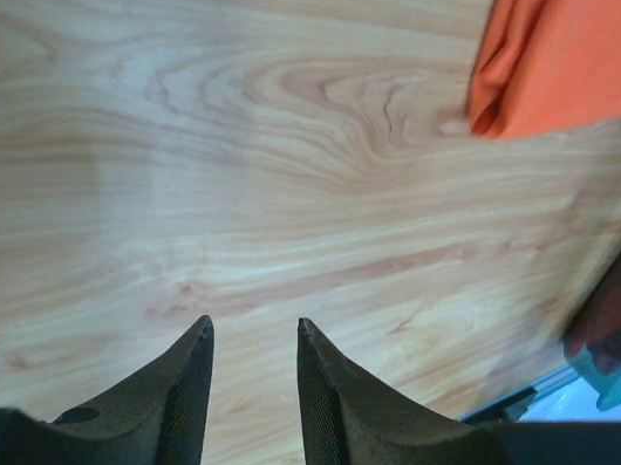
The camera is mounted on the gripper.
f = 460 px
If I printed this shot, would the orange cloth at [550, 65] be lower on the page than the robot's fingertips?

No.

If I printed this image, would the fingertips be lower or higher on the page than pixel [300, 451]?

Higher.

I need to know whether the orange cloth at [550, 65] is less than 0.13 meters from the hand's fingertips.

No.

